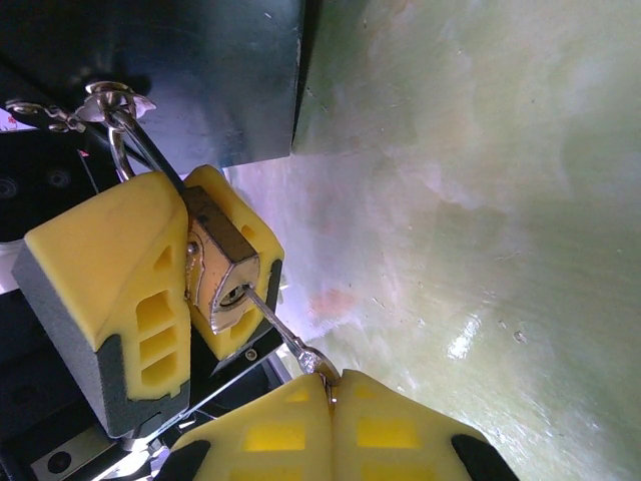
i need the depth for the padlock at (215, 271)
(in m)
0.089 m
Let me know the depth of the spot at pixel (213, 359). (in m)
0.135 m
Range to the spot at pixel (565, 55) (m)?
0.068 m
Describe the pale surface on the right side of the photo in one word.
Glossy
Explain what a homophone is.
A homophone is a word that sounds the same as another word but has a different meaning, and often a different spelling.
Tell me how far into the scene the spot at pixel (480, 349) sits, measured from the camera. (in m)
0.104 m
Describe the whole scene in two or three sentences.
Yellow gripper fingers at the bottom of the view hold a metal key that goes into the keyhole of a brass-coloured padlock. A second pair of yellow and grey gripper fingers steadies the padlock, whose shackle hangs from metal hardware on a dark, box-like object. A shiny, mottled pale green surface fills the right side.
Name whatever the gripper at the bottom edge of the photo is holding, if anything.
A small metal key
